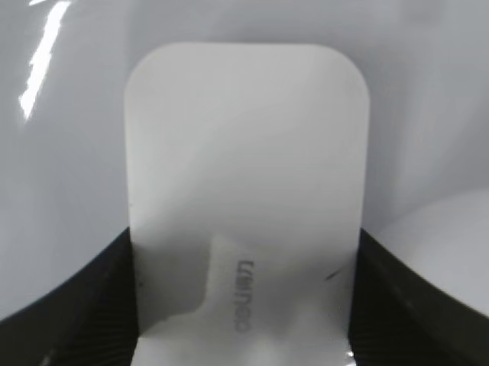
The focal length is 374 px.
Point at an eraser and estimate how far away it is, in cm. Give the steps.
Pixel: (244, 167)
Edge pixels: (129, 204), (362, 204)
Span in the image = 362 - 129 = 233 px
True span: about 6.0 cm
Distance from the camera = focal length * true span / span in the image = 374 * 6.0 / 233 = 9.6 cm
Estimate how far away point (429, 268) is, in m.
0.138
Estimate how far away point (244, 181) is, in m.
0.095
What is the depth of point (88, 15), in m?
0.122
